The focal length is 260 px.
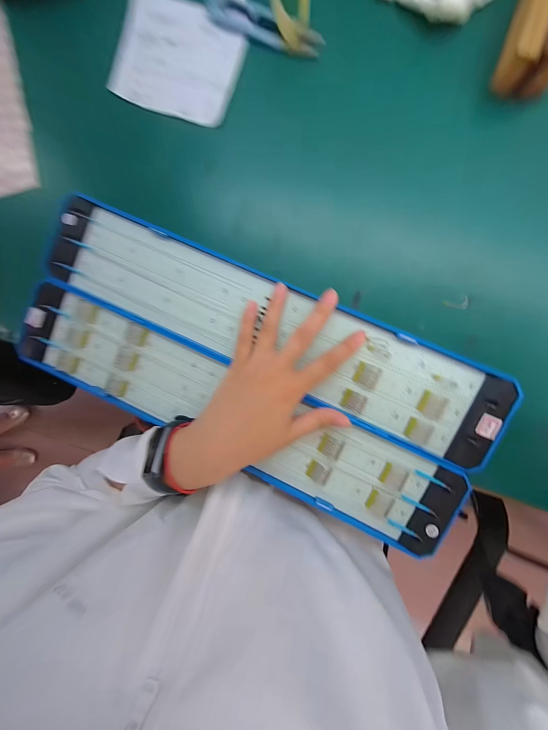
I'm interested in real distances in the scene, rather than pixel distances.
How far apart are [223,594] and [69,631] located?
85 millimetres

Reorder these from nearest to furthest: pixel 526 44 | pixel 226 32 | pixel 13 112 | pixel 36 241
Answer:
pixel 526 44 → pixel 226 32 → pixel 13 112 → pixel 36 241

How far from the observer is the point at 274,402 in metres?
0.206

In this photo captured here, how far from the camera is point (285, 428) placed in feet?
0.698

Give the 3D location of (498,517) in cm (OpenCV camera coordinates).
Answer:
(32.3, 21.6, 37.3)

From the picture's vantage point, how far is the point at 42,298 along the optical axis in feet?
0.856

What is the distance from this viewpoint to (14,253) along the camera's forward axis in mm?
308

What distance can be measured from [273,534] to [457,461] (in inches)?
6.74

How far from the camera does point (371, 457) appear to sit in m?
0.239

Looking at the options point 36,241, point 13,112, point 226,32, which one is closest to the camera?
point 226,32

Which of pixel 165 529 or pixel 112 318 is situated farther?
pixel 112 318

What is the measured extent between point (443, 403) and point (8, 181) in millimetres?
479

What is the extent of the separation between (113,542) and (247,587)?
11.0cm

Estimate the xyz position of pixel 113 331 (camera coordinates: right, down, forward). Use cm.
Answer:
(-15.8, -3.4, 26.1)

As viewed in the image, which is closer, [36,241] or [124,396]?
[124,396]

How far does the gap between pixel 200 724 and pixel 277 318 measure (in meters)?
0.246

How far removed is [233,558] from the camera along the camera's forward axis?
0.197 meters

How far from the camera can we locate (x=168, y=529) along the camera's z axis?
219mm

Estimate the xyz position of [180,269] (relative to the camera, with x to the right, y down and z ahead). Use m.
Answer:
(-0.087, -0.091, 0.245)

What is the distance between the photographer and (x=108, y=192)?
370mm

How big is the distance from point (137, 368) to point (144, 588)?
176mm

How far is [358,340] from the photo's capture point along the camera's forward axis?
0.742 feet

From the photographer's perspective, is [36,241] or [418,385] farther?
[36,241]
